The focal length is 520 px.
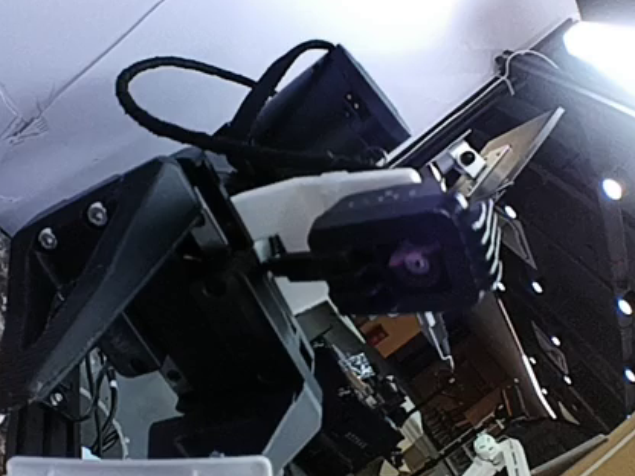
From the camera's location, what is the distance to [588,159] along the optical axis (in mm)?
3247

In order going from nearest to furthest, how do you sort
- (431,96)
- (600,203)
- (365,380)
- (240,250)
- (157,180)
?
(157,180), (240,250), (431,96), (600,203), (365,380)

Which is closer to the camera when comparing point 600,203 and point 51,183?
point 51,183

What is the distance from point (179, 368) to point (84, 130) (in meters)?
0.545

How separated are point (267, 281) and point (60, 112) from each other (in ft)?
1.846

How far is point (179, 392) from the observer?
0.200 metres

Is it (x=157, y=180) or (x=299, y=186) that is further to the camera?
(x=299, y=186)

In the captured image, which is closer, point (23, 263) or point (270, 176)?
point (23, 263)

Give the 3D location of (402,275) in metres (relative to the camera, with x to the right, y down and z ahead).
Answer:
(0.025, 0.011, 0.151)

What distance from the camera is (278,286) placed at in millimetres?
189

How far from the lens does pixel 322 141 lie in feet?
0.742

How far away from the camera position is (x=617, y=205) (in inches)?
127.18

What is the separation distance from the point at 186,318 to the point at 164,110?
1.795 ft

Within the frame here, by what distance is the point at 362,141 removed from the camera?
226 mm

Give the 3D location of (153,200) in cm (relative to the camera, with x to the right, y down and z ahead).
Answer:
(-4.3, -1.0, 13.4)

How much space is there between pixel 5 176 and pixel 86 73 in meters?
0.182

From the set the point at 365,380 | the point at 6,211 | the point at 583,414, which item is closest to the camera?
the point at 6,211

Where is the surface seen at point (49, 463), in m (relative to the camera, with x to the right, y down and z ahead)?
(-0.053, 0.046, 0.090)

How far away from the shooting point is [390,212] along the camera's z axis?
147 mm

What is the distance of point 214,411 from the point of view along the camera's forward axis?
7.39 inches

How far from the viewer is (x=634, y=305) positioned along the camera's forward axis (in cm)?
353.6

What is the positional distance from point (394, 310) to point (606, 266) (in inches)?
157.58

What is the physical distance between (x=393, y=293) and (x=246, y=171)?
0.111 meters
